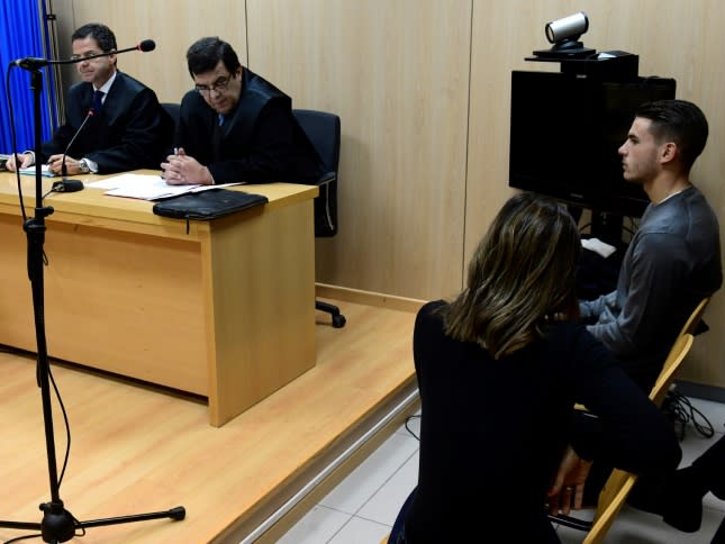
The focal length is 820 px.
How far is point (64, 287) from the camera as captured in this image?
3.07 metres

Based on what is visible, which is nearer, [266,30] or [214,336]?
[214,336]

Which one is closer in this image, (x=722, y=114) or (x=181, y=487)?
(x=181, y=487)

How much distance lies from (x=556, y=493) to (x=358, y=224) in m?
2.36

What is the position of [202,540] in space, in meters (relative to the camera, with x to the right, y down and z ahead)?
(-0.43, 0.72, 2.18)

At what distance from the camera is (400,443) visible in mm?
3059

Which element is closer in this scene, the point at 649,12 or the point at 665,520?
the point at 665,520

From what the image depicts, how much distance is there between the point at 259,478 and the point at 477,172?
1850mm

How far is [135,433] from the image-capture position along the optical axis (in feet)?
9.03

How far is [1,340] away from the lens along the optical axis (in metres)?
3.35

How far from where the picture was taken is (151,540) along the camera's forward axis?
2191 millimetres

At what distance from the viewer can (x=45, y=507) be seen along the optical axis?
2135 mm

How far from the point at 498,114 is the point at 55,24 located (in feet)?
8.65

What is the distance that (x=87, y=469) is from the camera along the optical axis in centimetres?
253

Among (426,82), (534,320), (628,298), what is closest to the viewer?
(534,320)

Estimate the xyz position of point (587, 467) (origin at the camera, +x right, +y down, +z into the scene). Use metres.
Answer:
(0.53, 0.46, 1.96)

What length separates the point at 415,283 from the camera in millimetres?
4035

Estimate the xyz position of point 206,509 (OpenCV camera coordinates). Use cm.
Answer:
(-44, 68, 232)

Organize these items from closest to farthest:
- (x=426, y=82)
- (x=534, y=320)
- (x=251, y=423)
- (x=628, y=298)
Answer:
(x=534, y=320) → (x=628, y=298) → (x=251, y=423) → (x=426, y=82)

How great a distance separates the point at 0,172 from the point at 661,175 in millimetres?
2553

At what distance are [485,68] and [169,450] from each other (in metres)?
2.09

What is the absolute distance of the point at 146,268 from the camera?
2.83 meters

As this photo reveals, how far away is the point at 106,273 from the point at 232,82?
882mm
